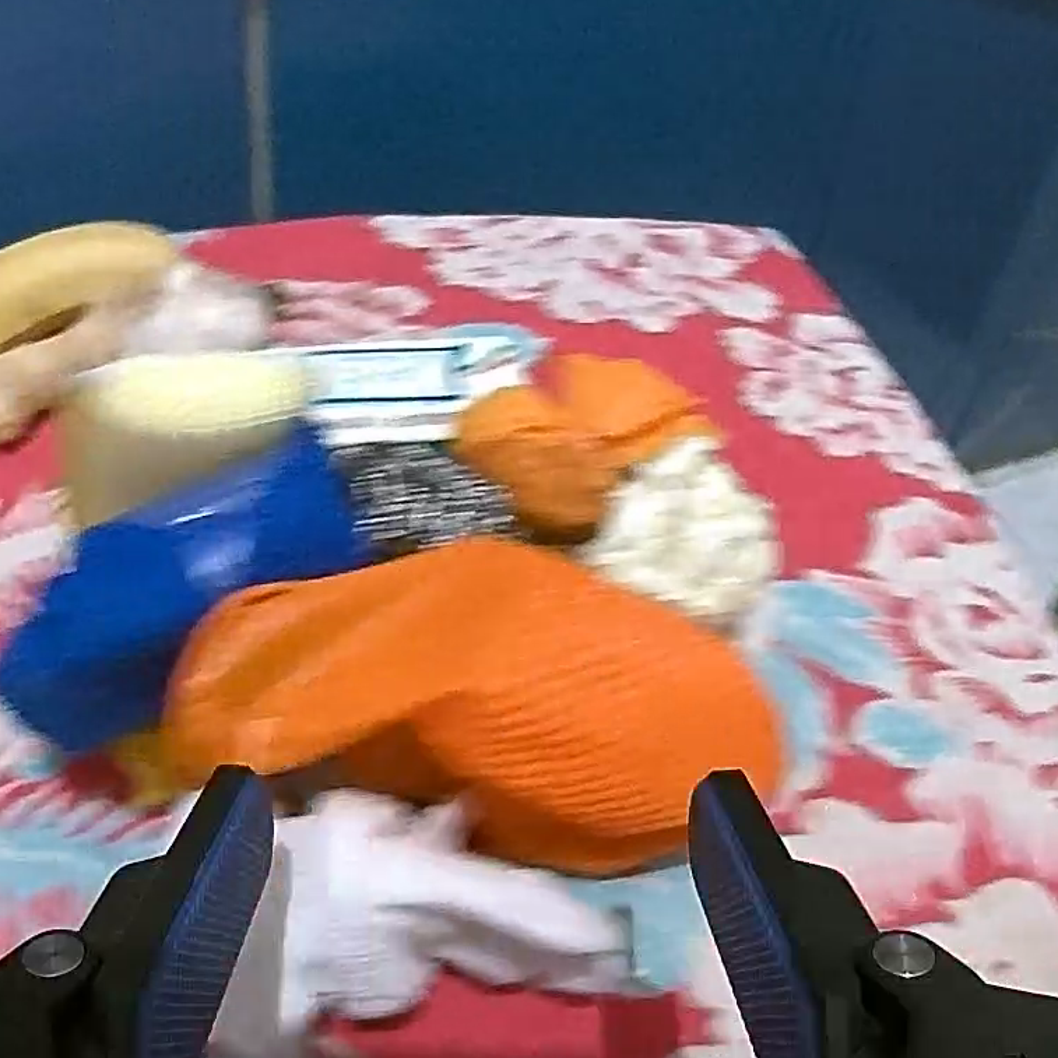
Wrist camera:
- If you guide a person sharing the camera's view toward the blue cloth located at (x=84, y=674) by clock directions, with 12 straight ahead, is it closer to 9 o'clock or 3 o'clock?
= 9 o'clock
- Moving the blue cloth located at (x=84, y=674) the greatest distance sideways to touch a side border, which border, right or left, would it touch?
= right
